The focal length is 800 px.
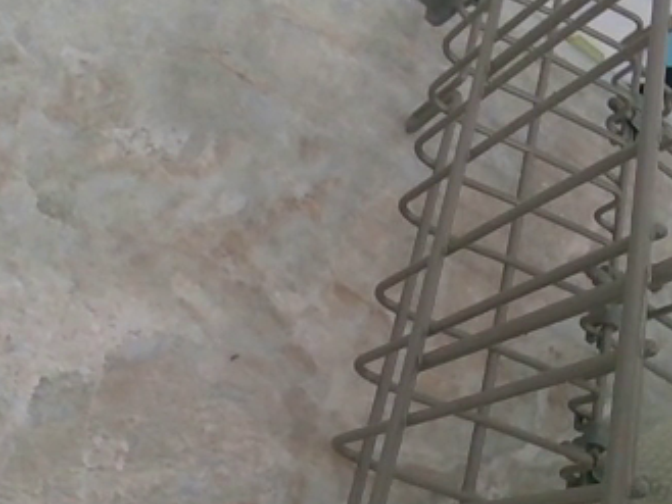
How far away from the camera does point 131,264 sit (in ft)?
0.93

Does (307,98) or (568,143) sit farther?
(568,143)

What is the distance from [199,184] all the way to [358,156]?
80mm

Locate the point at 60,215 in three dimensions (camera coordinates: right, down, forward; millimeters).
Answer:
(-93, -12, 275)

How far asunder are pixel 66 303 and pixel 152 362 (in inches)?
1.34

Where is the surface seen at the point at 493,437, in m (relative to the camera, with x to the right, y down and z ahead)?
(0.068, 0.080, 0.338)

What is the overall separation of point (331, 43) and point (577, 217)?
0.16 meters

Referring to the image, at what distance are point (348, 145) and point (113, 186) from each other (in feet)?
0.36

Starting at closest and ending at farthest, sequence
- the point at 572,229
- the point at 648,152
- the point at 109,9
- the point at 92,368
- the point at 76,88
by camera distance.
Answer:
1. the point at 648,152
2. the point at 92,368
3. the point at 76,88
4. the point at 109,9
5. the point at 572,229

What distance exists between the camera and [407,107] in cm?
38.2

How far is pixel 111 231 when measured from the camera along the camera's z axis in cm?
28.3

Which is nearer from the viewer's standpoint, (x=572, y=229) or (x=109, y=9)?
(x=109, y=9)

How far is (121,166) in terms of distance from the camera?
29.4 centimetres

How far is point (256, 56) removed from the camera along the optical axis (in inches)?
13.63

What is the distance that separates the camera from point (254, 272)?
30.7 centimetres

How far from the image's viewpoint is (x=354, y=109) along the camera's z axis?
0.36 metres

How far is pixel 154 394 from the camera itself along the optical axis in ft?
0.88

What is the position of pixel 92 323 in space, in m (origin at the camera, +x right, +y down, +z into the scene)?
(-0.080, 0.024, 0.267)

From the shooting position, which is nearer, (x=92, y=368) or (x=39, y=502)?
(x=39, y=502)

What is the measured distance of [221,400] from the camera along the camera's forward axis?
0.28 metres

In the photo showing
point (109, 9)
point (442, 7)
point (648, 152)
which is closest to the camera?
point (648, 152)

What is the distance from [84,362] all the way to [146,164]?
0.08m

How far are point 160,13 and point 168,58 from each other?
0.068 ft
